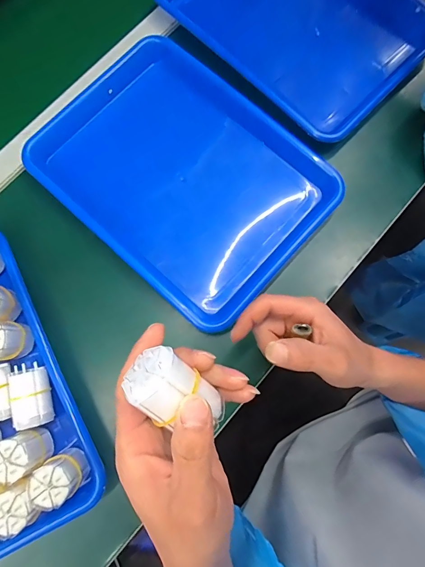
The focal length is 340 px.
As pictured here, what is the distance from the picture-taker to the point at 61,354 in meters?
0.397

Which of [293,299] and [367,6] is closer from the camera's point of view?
[293,299]

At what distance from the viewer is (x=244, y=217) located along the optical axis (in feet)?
1.455

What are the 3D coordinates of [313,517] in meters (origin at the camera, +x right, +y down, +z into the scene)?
(0.096, 0.221, 0.325)

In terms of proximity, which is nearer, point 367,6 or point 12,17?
point 367,6

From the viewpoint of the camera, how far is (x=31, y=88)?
0.649 metres

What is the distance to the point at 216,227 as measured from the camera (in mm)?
442

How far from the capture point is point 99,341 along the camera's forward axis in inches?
16.47

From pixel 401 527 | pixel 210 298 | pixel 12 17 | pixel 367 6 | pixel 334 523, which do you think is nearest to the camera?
pixel 401 527

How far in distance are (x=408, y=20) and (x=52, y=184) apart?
1.718 ft

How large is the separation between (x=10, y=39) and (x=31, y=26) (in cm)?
4.6

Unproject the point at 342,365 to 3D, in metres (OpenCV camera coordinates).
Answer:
(0.104, 0.065, 0.274)

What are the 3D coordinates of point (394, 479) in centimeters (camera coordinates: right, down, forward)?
(16.3, 17.5, 30.8)

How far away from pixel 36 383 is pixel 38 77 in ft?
1.938

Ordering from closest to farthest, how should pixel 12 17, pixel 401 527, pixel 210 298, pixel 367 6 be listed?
1. pixel 401 527
2. pixel 210 298
3. pixel 367 6
4. pixel 12 17

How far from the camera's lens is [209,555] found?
0.653 ft

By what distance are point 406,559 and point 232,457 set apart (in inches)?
12.14

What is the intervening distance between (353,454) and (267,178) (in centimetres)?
34.3

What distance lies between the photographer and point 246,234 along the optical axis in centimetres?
44.1

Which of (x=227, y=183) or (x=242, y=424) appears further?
(x=242, y=424)

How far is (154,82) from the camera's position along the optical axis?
0.442 meters

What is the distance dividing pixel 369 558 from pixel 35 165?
501mm

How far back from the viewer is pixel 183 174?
1.451ft
